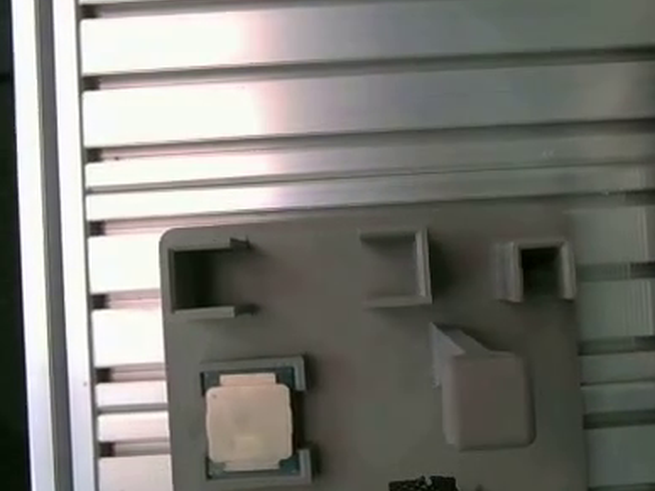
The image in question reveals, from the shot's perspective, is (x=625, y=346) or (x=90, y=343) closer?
(x=625, y=346)

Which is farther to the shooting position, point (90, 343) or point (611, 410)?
point (90, 343)

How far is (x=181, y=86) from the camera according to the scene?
375 millimetres

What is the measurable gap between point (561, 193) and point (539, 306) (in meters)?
0.063

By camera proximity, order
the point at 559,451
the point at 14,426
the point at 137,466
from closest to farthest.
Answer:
the point at 559,451, the point at 137,466, the point at 14,426

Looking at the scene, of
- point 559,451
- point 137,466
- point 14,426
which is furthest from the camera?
point 14,426

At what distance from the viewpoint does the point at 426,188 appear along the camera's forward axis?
0.361 m

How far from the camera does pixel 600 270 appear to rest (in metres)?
0.352

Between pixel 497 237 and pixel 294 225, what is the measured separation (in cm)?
10.8

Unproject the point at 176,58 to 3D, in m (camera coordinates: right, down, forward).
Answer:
(-0.082, -0.103, 0.375)

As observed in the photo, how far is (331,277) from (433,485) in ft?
0.674

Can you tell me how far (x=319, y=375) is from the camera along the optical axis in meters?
0.356

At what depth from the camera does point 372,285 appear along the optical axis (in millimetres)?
356

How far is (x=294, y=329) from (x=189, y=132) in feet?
0.400

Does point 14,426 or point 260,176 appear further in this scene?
point 14,426

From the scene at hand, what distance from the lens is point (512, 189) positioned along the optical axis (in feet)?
1.173

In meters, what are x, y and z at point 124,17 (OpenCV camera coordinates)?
(-0.112, -0.126, 0.380)

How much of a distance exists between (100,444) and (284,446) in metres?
0.107

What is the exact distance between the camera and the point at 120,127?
0.377 meters

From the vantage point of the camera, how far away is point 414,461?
1.151 ft

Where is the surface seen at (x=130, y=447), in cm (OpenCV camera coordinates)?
(-10.6, 11.0, 37.2)

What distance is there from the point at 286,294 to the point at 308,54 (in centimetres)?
13.1

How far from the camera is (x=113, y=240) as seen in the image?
1.232 ft
